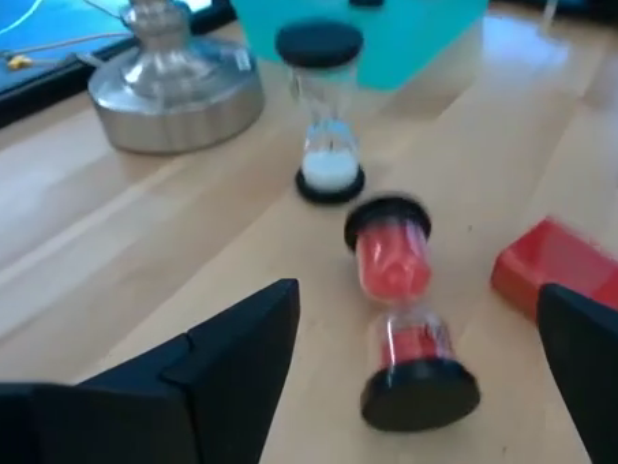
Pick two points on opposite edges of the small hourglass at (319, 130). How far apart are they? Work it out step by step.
Physical size ≈ 10.7 cm
Edge pixels: (319, 19), (320, 203)
Apparent size = √((320 - 319)² + (203 - 19)²) = 184 px
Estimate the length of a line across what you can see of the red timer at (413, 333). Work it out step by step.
Physical size ≈ 10.9 cm
Edge pixels: (401, 197), (423, 429)
Apparent size = √((423 - 401)² + (429 - 197)²) = 233 px
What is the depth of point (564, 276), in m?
0.210
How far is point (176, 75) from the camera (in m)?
0.317
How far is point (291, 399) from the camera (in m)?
0.193
